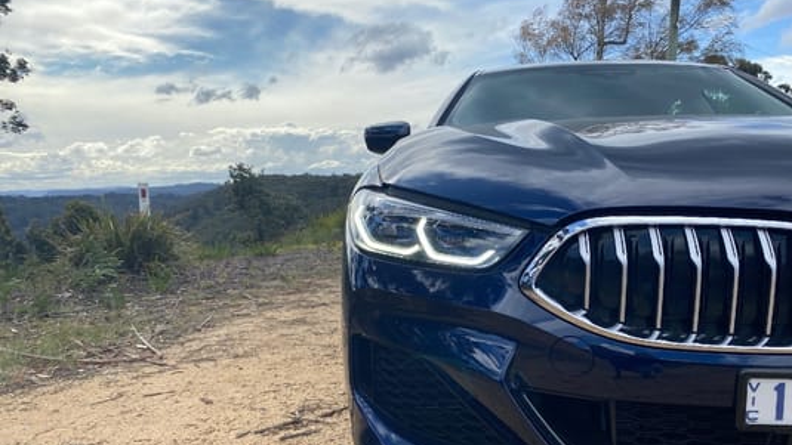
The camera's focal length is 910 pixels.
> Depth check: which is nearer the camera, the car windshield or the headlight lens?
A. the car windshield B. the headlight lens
B.
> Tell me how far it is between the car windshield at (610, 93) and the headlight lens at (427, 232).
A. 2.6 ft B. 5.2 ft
B.
